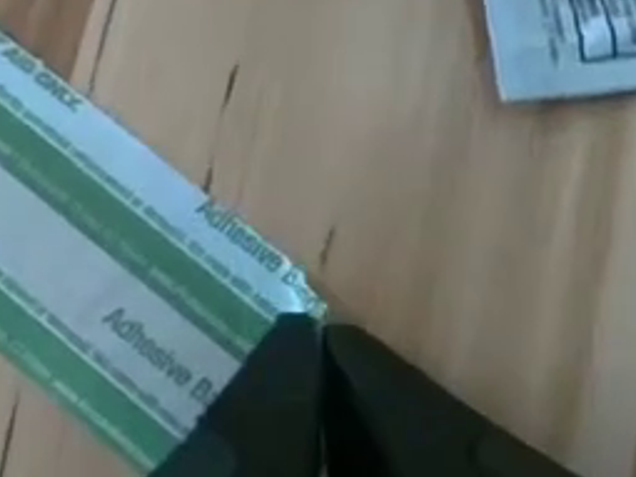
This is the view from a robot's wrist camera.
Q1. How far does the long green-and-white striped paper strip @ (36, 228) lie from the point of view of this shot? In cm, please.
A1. 9.8 cm.

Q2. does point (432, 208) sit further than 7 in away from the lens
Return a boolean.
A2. false

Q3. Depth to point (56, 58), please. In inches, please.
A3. I'd say 4.0 in.

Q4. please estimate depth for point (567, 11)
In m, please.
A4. Its depth is about 0.099 m.

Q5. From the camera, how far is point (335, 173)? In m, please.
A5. Estimated at 0.098 m.

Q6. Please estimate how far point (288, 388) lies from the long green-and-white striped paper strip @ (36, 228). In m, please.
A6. 0.039 m or so.

